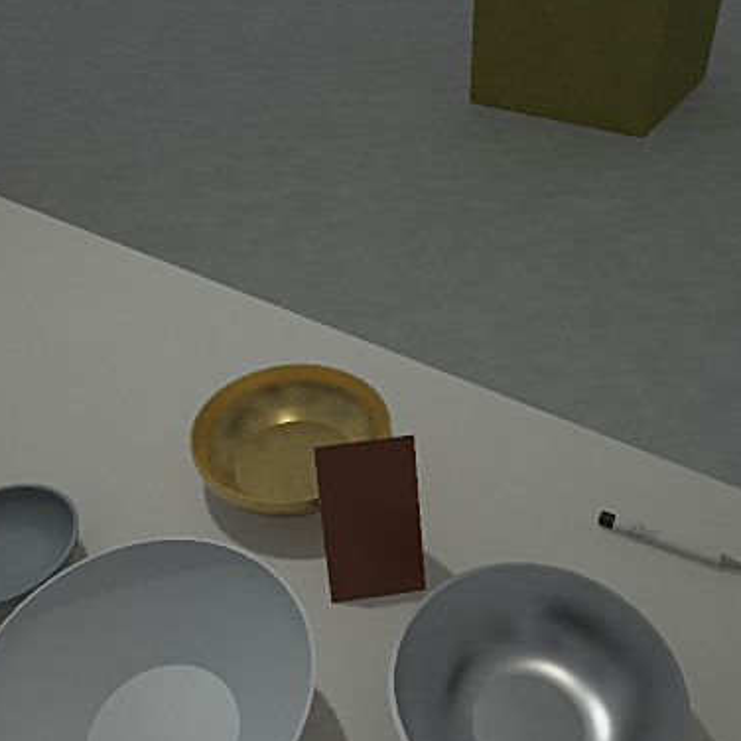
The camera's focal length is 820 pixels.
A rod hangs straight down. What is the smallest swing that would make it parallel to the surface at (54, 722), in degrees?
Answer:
44°
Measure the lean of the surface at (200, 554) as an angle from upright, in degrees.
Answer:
23°
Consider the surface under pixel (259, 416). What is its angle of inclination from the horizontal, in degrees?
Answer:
35°
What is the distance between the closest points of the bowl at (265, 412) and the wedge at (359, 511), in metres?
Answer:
0.014 meters
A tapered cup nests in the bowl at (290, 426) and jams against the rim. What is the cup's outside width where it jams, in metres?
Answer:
0.132 meters
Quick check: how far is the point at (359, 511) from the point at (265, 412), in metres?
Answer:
0.161 meters
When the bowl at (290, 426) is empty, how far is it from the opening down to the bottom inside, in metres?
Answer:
0.034 meters
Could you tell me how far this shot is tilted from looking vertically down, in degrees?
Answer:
51°
